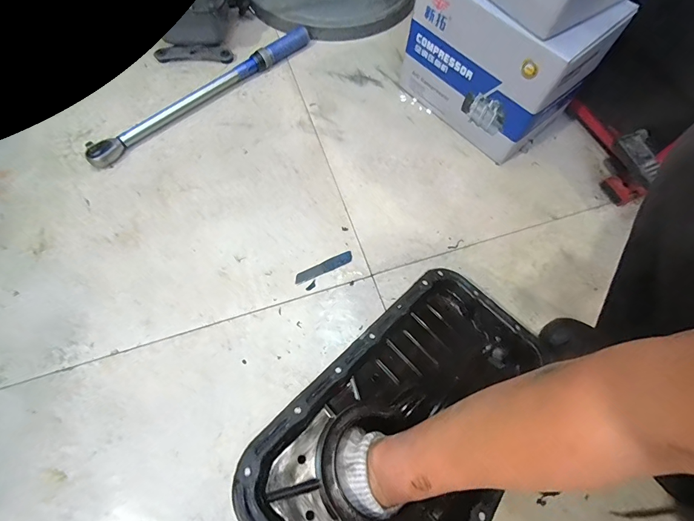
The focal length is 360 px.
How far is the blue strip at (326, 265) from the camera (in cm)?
58.1
